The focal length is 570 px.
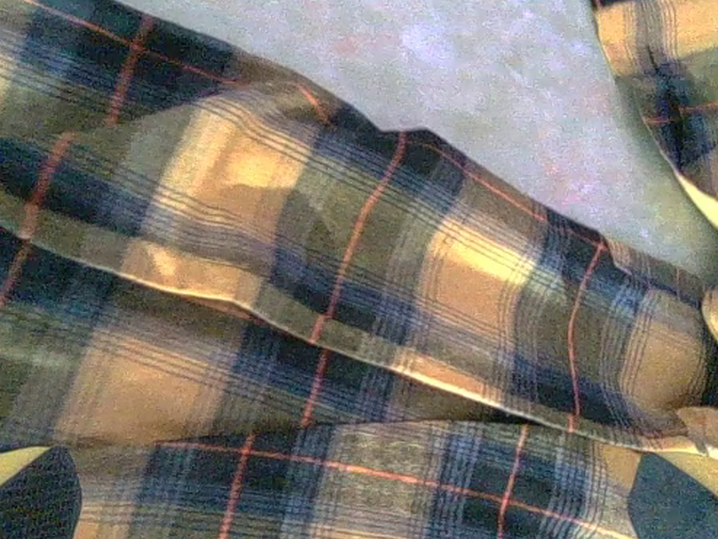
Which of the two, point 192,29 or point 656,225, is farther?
point 656,225

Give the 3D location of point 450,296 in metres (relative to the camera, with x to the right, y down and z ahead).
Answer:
(0.046, 0.013, 0.286)

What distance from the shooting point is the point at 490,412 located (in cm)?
28.8

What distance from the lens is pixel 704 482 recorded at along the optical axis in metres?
0.08

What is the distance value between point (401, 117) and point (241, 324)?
140 millimetres

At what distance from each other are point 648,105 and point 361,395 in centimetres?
26.7

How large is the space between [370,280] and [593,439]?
5.62 inches

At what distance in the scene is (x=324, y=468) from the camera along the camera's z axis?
0.817ft

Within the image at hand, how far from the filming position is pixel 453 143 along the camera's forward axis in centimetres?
31.5

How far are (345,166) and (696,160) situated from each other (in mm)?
255

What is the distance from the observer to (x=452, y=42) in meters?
0.33

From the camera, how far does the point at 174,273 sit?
0.753 feet

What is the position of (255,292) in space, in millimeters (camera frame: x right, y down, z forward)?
(-43, 9, 238)

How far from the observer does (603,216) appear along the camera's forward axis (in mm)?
344

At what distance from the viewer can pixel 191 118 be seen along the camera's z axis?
228 mm

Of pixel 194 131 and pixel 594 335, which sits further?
pixel 594 335

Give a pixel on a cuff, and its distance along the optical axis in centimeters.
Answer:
(667, 63), 37.8 centimeters

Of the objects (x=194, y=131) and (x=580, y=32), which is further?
(x=580, y=32)
